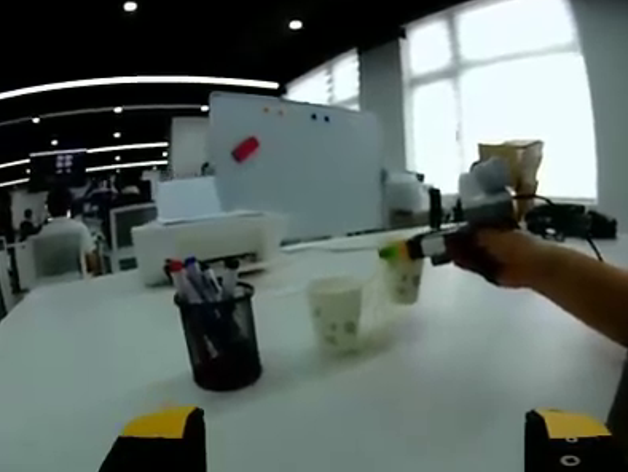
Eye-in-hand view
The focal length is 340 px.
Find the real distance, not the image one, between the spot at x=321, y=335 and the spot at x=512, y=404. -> It's about 23.2 cm.
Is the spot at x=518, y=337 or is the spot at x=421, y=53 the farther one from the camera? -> The spot at x=421, y=53 lies farther out.
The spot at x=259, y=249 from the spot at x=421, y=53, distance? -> Around 279.2 cm, point to point.
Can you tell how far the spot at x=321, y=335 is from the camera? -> It's 39.2 cm away.
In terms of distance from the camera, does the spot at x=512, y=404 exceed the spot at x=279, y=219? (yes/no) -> No
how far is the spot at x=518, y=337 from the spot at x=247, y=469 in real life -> My estimate is 36.6 cm.
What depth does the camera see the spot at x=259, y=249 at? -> Close to 96.3 cm.
